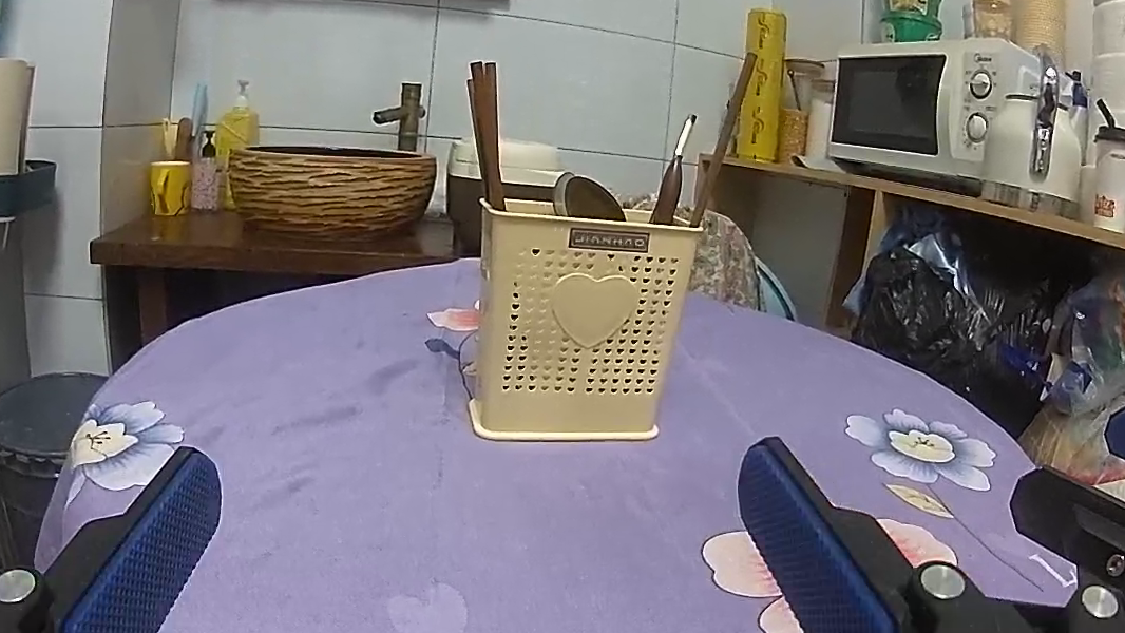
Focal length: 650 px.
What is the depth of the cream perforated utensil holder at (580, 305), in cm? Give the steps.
True size ≈ 13.2 cm
Opposite edges: (480, 318), (676, 330)
Size in pixels = √((676 − 480)² + (330 − 318)²) = 196 px
Depth = focal length × true size / size in pixels = 650 × 13.2 / 196 = 43.8 cm
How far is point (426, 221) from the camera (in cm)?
126.0
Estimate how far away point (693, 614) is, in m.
0.259
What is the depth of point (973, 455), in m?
0.400
